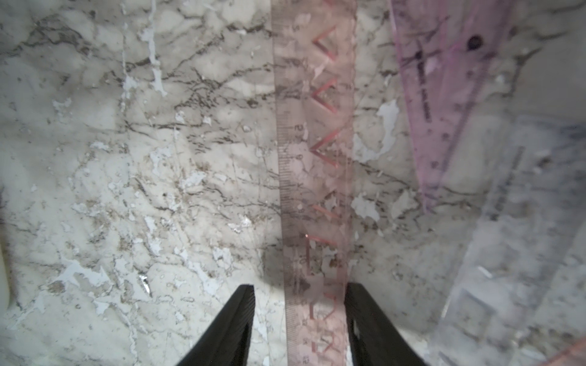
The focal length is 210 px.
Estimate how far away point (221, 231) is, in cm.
10.6
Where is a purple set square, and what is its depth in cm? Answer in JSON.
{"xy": [443, 95], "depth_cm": 7.3}
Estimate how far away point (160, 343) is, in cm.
13.4
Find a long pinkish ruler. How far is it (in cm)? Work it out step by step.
Position in the image: (314, 158)
Edge pixels: (279, 183), (352, 183)
Span in pixels = 352 − 279 = 73 px
Real span ≈ 3.2 cm
Depth = focal length × real span ÷ span in pixels = 210 × 3.2 ÷ 73 = 9.2 cm
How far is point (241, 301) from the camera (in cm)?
8.0
